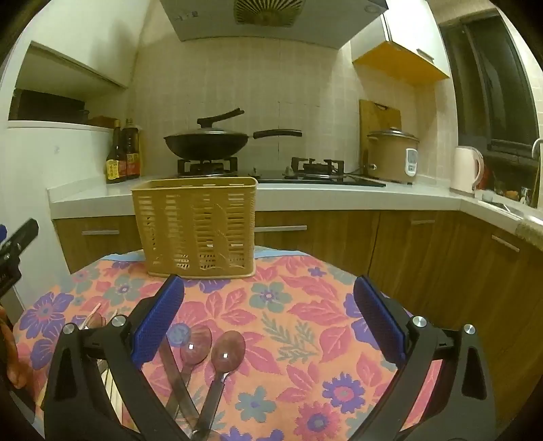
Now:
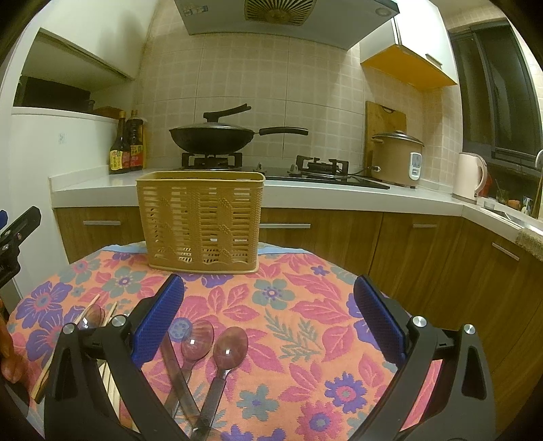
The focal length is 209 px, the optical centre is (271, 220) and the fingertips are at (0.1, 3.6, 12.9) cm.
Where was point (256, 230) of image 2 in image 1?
[251, 234]
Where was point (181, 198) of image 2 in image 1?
[176, 206]
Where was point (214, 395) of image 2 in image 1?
[212, 398]
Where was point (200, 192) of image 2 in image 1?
[194, 199]
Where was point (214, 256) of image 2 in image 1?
[211, 262]
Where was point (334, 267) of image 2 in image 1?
[331, 268]
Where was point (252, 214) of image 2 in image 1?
[247, 218]
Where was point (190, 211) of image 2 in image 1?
[185, 218]
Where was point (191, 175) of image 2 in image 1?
[184, 183]
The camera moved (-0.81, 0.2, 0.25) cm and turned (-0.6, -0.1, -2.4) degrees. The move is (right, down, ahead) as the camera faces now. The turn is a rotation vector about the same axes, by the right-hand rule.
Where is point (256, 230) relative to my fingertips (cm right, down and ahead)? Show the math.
In image 1: (251, 234)
Lens distortion: small
With the camera's turn undone = (251, 234) rotated by (0.6, 0.1, 2.4) degrees = (251, 231)
Disparity in x = 251 − 256 = -5 px, too small to triangulate
Depth by eye ≈ 29.8 cm
Right of the camera = (x − centre x) × depth ÷ focal length = (256 − 271) × 29.8 ÷ 209 = -2.1 cm
Down from the camera = (y − centre y) × depth ÷ focal length = (230 − 220) × 29.8 ÷ 209 = 1.4 cm
Offset = (right, down, depth) − fingertips = (-2.1, 1.4, 29.8) − (0.1, 3.6, 12.9) = (-2.2, -2.2, 16.9) cm
Between the fingers? no
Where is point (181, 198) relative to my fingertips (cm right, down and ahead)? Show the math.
In image 1: (176, 206)
Lens distortion: small
With the camera's turn undone = (176, 206) rotated by (0.6, 0.1, 2.4) degrees = (177, 200)
Disparity in x = 177 − 181 = -4 px, too small to triangulate
Depth by eye ≈ 26.2 cm
Right of the camera ≈ -12.1 cm
Down from the camera ≈ -2.9 cm
Offset = (right, down, depth) − fingertips = (-12.1, -2.9, 26.2) − (0.1, 3.6, 12.9) = (-12.2, -6.5, 13.3) cm
Between the fingers? no
